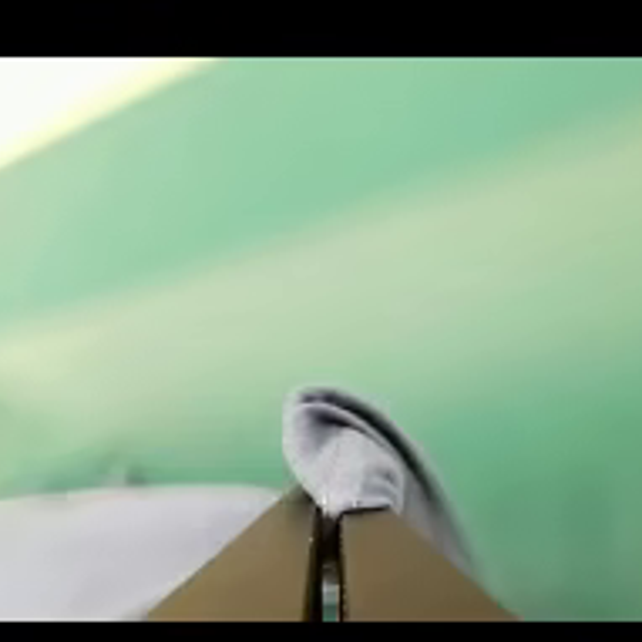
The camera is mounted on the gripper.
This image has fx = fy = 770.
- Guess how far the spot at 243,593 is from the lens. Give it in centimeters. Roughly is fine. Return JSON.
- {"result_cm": 11}
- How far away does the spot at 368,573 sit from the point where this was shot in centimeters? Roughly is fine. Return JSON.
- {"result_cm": 12}
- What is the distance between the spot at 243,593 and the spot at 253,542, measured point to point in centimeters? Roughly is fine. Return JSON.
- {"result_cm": 2}
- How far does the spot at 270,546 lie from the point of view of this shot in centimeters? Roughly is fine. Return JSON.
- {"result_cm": 12}
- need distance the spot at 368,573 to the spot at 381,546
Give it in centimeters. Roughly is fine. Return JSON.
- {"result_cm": 1}
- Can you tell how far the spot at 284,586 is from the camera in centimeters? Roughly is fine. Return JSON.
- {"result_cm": 11}
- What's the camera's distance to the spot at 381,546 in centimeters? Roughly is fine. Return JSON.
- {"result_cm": 13}
